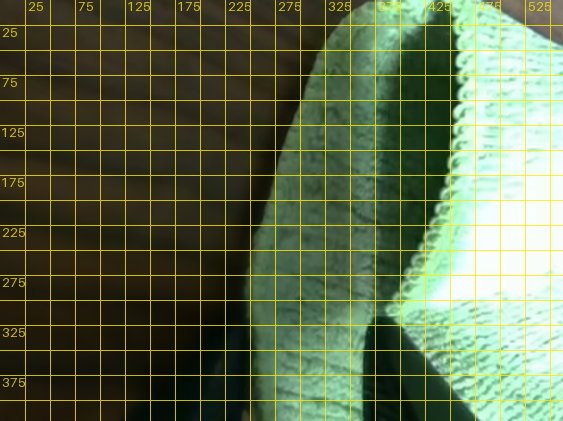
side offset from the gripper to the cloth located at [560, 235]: Right by 2.6 inches
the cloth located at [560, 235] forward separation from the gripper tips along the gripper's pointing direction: 1.5 inches
